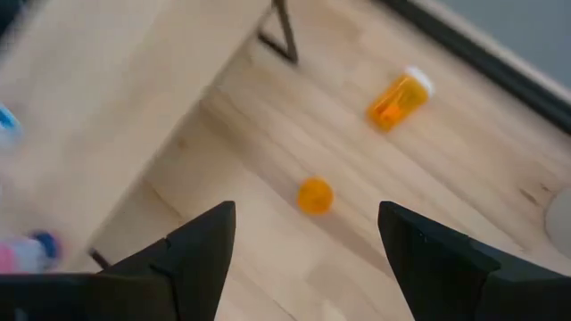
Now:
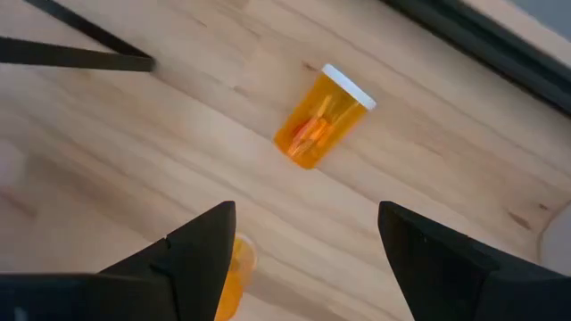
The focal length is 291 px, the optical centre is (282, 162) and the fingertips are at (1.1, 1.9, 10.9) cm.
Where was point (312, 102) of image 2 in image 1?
[392, 92]
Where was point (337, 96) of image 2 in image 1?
[408, 90]
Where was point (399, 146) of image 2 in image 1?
[443, 131]
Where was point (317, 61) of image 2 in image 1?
[397, 72]
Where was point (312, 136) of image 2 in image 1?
[388, 114]
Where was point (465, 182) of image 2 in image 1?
[488, 161]
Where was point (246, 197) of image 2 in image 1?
[337, 154]
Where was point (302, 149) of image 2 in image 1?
[382, 119]
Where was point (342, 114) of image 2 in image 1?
[408, 103]
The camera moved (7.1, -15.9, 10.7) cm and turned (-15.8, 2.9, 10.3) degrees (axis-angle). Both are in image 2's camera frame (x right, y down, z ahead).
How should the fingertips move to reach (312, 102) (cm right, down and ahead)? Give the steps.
Match in image 1: (392, 92)
Lens distortion: small
Without the rotation = (392, 92) rotated by (15.8, -2.9, -10.3) degrees = (365, -19)
Disparity in y = -19 − 102 = -121 px
Pixels from centre = -19 − 162 = -181 px
Depth = (focal length × move down − pixels from centre × move ahead) / disparity = (291 × (-15.9) − (-181) × 10.7) / (-121) = (-4626.9 − (-1936.7)) / (-121) = -2690.2 / (-121) = 22.2 cm
Right of the camera = (x − centre x) × depth / focal length = (312 − 282) × 22.2 / 291 = 2.3 cm
Down from the camera = (y − centre y) × depth / focal length = (102 − 162) × 22.2 / 291 = -4.6 cm
From the fingertips = (right, down, depth) − fingertips = (2.3, -4.6, 22.2) − (1.1, 1.9, 10.9) = (1.2, -6.5, 11.3) cm
Between the fingers? no
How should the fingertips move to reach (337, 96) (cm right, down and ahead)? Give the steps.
Match in image 1: (408, 90)
Lens distortion: small
Without the rotation = (408, 90) rotated by (15.8, -2.9, -10.3) degrees = (382, -25)
Disparity in y = -25 − 96 = -121 px
Pixels from centre = -25 − 162 = -187 px
Depth = (focal length × move down − pixels from centre × move ahead) / disparity = (291 × (-15.9) − (-187) × 10.7) / (-121) = (-4626.9 − (-2000.9)) / (-121) = -2626 / (-121) = 21.7 cm
Right of the camera = (x − centre x) × depth / focal length = (337 − 282) × 21.7 / 291 = 4.1 cm
Down from the camera = (y − centre y) × depth / focal length = (96 − 162) × 21.7 / 291 = -4.9 cm
From the fingertips = (right, down, depth) − fingertips = (4.1, -4.9, 21.7) − (1.1, 1.9, 10.9) = (3.0, -6.8, 10.8) cm
Between the fingers? no
